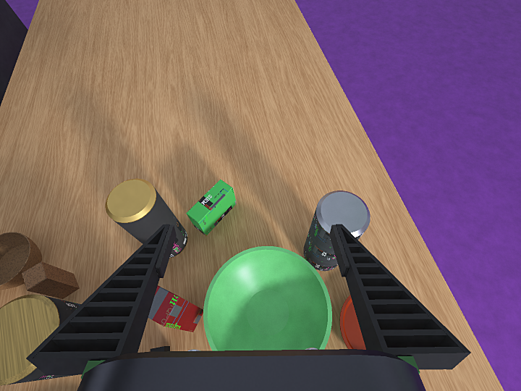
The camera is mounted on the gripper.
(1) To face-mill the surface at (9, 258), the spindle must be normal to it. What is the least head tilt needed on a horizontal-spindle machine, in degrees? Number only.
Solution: 90
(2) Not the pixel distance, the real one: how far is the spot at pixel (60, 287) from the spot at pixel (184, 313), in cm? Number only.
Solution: 18
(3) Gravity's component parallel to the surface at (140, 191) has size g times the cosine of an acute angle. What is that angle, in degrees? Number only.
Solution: 90
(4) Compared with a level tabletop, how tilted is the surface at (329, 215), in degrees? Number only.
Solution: 0
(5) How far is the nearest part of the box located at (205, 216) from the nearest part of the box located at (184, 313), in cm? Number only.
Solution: 9
